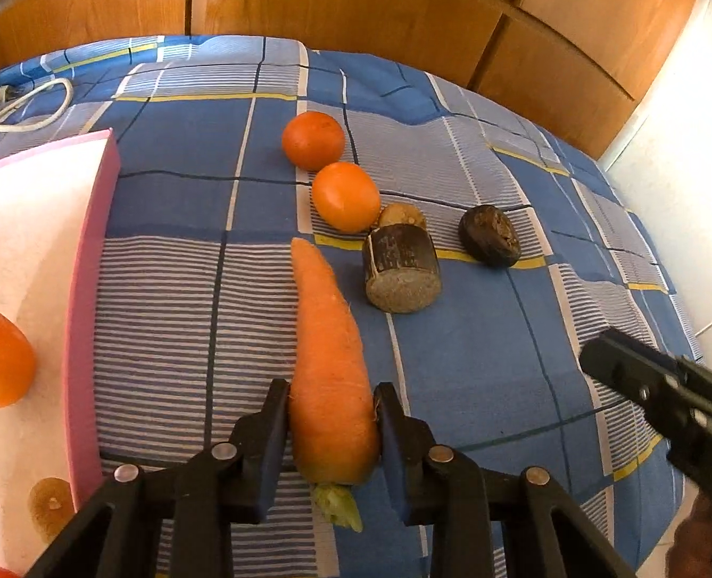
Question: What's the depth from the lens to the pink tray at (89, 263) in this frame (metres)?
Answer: 0.103 metres

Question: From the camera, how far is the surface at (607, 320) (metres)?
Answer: 0.211 metres

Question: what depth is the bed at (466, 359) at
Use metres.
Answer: 0.152 metres

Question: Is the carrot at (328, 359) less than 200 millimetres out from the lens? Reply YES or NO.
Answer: YES

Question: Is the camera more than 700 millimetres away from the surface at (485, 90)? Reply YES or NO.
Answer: NO

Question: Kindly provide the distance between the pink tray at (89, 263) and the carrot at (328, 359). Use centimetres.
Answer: 10.8 centimetres

